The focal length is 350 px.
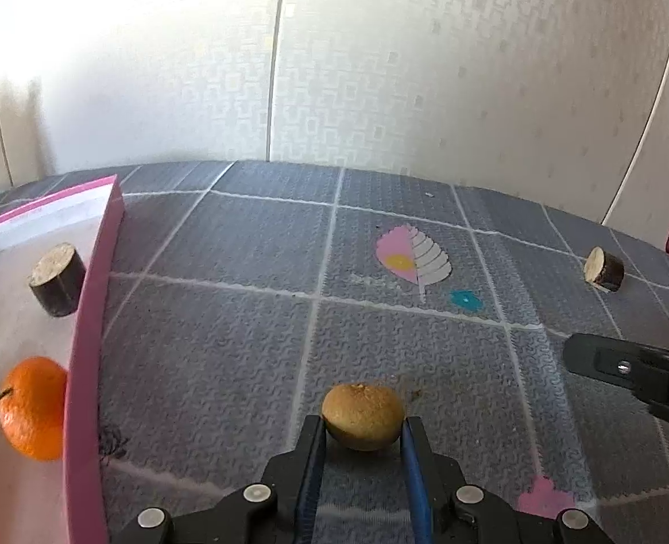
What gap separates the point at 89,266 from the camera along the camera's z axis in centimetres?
14.8

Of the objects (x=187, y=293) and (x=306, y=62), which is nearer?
(x=187, y=293)

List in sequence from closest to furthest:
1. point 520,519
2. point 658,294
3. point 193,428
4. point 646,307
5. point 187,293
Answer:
point 520,519
point 193,428
point 187,293
point 646,307
point 658,294

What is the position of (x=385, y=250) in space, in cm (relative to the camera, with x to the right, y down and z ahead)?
(3.3, -1.4, 22.8)

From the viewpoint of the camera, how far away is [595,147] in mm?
294

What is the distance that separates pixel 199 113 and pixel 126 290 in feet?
0.702

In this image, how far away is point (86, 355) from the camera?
0.122 meters

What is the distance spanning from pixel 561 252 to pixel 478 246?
0.093 metres

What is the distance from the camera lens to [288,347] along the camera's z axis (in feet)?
0.520

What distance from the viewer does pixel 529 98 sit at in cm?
27.8

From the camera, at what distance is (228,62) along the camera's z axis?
281mm

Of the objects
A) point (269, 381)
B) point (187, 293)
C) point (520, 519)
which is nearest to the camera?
point (520, 519)

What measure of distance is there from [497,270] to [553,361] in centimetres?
8.1

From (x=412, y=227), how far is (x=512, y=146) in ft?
0.546

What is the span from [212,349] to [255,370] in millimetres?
24

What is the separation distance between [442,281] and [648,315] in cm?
20.4

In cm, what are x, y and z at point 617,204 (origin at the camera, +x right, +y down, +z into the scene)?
(34.1, -10.2, 32.8)

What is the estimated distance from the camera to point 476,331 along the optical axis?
0.177 metres

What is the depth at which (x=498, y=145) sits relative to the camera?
1.031ft

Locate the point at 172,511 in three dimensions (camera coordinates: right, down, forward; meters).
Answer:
(-0.060, 0.081, 0.094)

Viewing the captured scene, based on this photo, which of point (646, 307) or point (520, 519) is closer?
point (520, 519)

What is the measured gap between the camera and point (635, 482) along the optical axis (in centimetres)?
10.3

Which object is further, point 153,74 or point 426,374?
point 153,74
